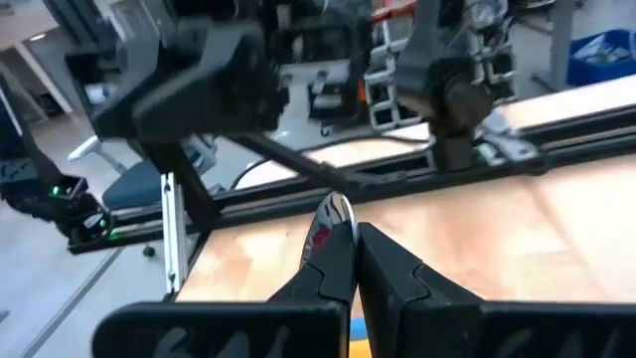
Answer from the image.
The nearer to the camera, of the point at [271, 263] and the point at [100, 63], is the point at [100, 63].
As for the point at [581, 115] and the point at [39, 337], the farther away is the point at [39, 337].
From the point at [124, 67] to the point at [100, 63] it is 4 centimetres.
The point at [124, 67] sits 17 centimetres from the camera.
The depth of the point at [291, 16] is 18 centimetres.
